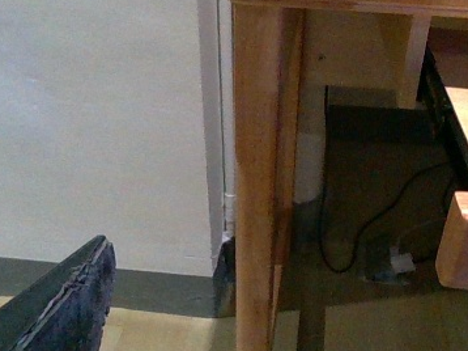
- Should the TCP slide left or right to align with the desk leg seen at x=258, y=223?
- left
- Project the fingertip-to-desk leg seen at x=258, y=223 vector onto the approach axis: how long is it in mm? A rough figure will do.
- 317 millimetres
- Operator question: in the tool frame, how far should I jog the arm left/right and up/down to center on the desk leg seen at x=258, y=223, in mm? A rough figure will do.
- left by 23 millimetres, down by 238 millimetres
